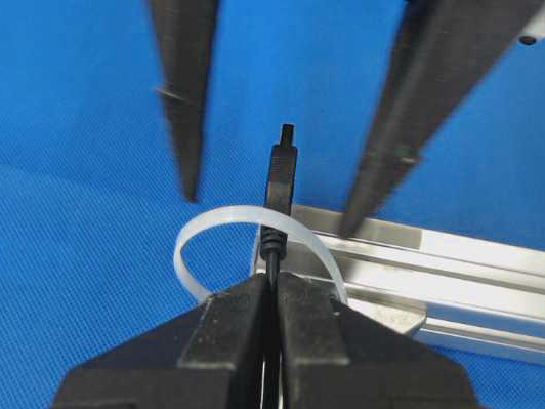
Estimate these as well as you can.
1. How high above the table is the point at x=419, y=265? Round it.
~3cm
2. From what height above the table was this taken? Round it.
~21cm
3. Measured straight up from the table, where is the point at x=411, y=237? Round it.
~3cm
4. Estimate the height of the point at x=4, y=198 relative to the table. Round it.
~0cm
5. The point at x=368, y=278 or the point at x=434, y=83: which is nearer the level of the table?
the point at x=368, y=278
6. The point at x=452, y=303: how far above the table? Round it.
~3cm
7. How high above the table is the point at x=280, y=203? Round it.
~8cm
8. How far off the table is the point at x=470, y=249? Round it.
~3cm
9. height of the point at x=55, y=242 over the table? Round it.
~0cm
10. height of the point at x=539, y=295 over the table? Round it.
~3cm
